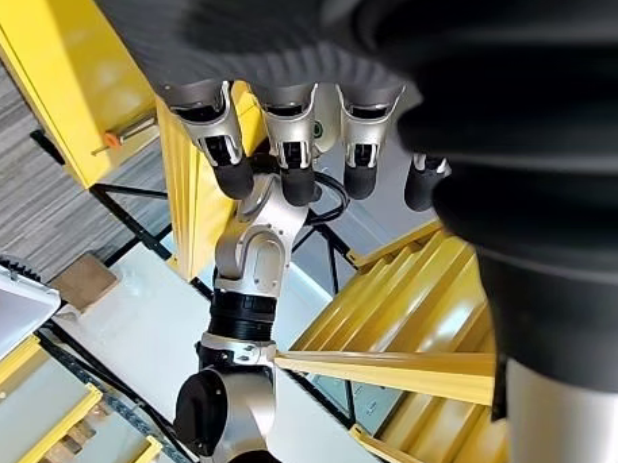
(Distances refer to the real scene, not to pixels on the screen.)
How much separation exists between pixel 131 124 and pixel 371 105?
127.4 cm

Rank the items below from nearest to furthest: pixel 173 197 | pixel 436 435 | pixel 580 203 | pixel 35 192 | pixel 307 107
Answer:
pixel 580 203, pixel 307 107, pixel 173 197, pixel 436 435, pixel 35 192

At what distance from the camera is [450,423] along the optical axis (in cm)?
107.5

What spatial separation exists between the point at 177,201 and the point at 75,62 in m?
0.454

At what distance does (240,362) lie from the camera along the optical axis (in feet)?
1.279

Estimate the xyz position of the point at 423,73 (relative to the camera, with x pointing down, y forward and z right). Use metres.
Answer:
(-0.023, 0.066, 0.017)

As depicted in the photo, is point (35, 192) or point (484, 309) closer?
point (484, 309)

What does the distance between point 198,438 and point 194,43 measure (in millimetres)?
369

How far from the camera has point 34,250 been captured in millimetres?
1945

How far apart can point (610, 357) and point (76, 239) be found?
98.87 inches

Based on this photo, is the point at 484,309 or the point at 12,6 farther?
the point at 12,6

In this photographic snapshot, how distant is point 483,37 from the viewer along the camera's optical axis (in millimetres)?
54

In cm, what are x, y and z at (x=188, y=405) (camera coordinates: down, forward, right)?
(16.8, 38.9, -11.6)

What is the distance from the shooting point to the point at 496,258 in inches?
2.63

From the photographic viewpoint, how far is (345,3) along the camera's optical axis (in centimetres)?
6.7

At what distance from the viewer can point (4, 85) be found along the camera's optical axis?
3.774 ft

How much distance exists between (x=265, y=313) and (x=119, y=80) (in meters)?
0.941

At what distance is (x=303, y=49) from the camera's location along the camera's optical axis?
87 mm

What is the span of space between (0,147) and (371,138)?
1.458 m

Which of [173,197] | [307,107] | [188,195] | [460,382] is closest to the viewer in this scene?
[307,107]

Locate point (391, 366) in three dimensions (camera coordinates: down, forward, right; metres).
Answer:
(0.188, 0.563, 0.114)

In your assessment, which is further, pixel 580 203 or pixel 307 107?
pixel 307 107

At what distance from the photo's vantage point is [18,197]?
5.100 feet
